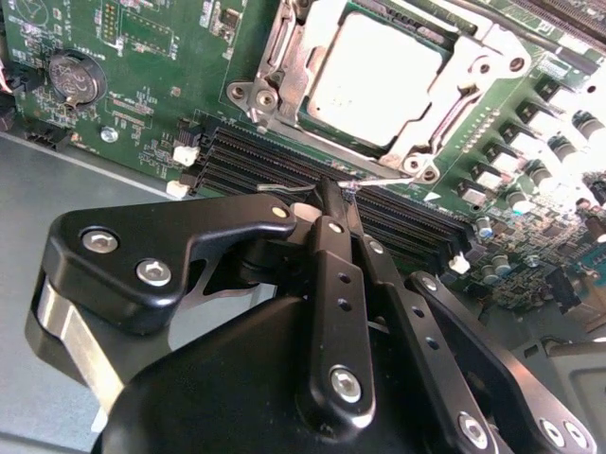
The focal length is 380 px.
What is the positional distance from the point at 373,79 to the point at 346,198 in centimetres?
4.6

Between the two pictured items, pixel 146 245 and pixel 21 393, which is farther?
pixel 21 393

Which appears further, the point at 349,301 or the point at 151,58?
the point at 151,58

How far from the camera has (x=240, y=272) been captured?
0.108 meters

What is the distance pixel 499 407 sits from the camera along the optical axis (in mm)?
87

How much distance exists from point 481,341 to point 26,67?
20.3cm

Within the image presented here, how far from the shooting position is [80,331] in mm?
68

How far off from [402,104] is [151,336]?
0.123 m

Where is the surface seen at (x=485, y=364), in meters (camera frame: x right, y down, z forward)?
(0.047, 0.036, 0.095)

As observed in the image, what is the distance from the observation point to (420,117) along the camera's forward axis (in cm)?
15.0

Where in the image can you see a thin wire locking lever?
(388,181)

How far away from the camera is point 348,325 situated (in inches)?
3.00

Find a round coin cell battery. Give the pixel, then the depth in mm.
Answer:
(73,77), 156 mm

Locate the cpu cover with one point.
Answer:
[453, 82]

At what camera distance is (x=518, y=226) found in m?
0.190

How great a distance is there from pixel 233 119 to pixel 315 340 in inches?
4.88

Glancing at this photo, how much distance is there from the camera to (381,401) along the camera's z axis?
7.2cm

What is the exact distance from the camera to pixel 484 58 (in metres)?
0.133

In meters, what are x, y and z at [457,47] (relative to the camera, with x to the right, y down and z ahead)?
(0.055, -0.063, 0.131)

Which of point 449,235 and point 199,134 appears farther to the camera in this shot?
point 449,235
